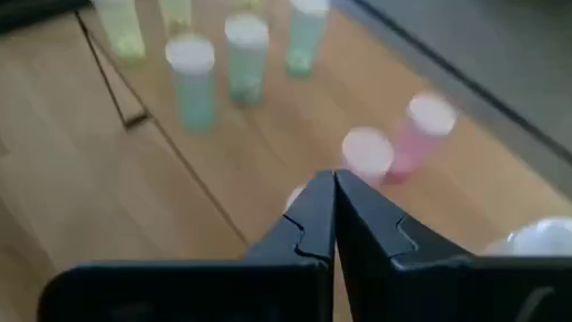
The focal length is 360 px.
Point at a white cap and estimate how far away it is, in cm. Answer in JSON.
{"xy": [188, 49], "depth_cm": 21.6}
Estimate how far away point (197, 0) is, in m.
0.324
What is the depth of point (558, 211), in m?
0.253
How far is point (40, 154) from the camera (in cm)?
36.9
